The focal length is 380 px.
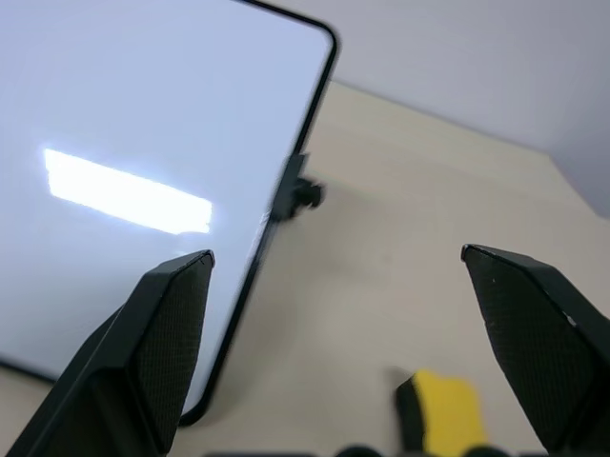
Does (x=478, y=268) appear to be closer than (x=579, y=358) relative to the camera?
No

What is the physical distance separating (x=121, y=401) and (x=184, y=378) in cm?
2.0

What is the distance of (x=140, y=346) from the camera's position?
0.06 m

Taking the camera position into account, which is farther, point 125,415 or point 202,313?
point 202,313

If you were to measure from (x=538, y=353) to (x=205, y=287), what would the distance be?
0.08 meters

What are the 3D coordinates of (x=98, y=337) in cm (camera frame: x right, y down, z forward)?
(-3.6, 1.9, 6.6)

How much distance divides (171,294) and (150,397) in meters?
0.02

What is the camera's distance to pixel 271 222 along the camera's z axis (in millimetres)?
203

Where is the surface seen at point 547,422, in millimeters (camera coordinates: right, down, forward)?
(48, 38, 72)

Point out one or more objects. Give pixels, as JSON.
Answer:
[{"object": "eraser", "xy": [438, 413]}, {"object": "small black knob", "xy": [307, 193]}]

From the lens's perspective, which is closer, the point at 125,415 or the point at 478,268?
the point at 125,415

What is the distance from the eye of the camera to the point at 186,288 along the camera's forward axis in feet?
0.27

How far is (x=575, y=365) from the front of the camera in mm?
64

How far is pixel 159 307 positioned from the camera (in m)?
0.07

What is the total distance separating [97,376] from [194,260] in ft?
0.13

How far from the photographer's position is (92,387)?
0.186 feet

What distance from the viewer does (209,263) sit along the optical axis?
103 mm

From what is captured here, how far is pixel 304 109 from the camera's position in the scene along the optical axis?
0.736ft
